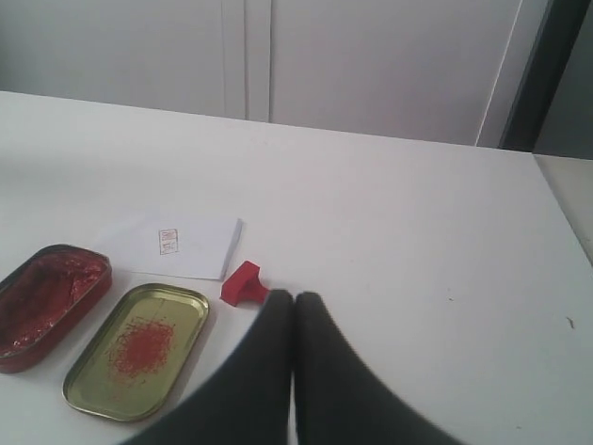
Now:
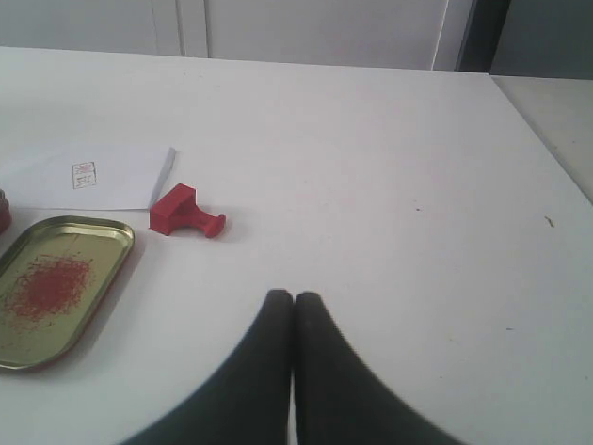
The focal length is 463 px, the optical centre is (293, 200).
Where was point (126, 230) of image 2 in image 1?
[203, 300]
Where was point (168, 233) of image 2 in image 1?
[235, 305]
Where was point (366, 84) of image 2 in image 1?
[414, 159]
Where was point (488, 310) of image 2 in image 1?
[503, 406]
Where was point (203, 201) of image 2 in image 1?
[263, 274]
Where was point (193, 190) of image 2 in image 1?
[258, 268]
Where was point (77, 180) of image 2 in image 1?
[163, 246]
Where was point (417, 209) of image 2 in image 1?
[450, 298]
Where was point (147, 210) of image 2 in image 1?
[219, 281]
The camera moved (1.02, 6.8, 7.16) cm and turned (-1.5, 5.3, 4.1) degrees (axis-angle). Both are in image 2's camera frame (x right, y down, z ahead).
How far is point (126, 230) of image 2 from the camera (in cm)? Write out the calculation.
In image 1: (203, 300)
Lens distortion: small
Corrected for the turn = (203, 300) rotated by (1.5, -5.3, -4.1) degrees = (165, 297)
Disparity in y = 297 - 230 = 67 px
Pixels from centre = 297 - 200 = 97 px
Depth = (focal length · move down - pixels from centre · move ahead) / disparity = (463 · 6.8 - 97 · 7.16) / 67 = (3148.4 - 694.52) / 67 = 2453.88 / 67 = 36.6 cm
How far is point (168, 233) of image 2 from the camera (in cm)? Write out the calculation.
In image 1: (235, 305)
Lens distortion: small
Corrected for the turn = (235, 305) rotated by (1.5, -5.3, -4.1) degrees = (199, 299)
Disparity in y = 299 - 233 = 66 px
Pixels from centre = 299 - 200 = 99 px
Depth = (focal length · move down - pixels from centre · move ahead) / disparity = (463 · 6.8 - 99 · 7.16) / 66 = (3148.4 - 708.84) / 66 = 2439.56 / 66 = 37.0 cm
